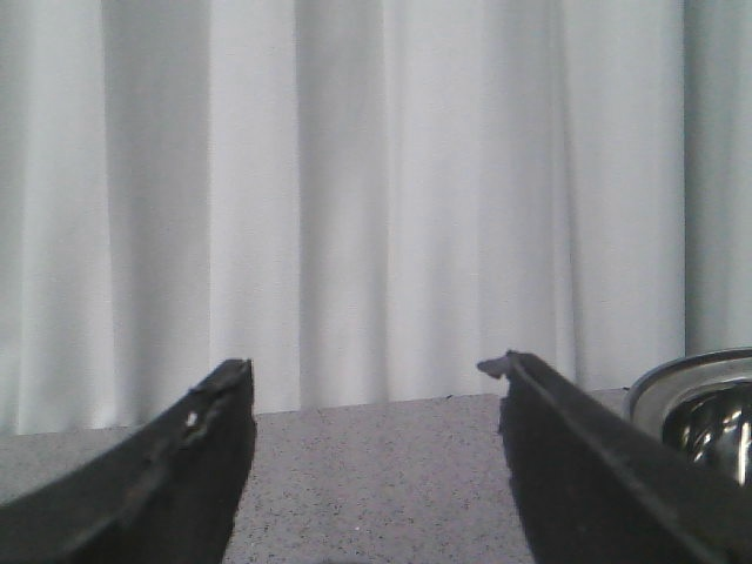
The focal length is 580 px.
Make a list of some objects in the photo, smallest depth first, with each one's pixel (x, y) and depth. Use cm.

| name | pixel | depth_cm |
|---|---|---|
| shiny metal bowl | [699, 407] | 33.3 |
| white curtain | [364, 201] | 60.8 |

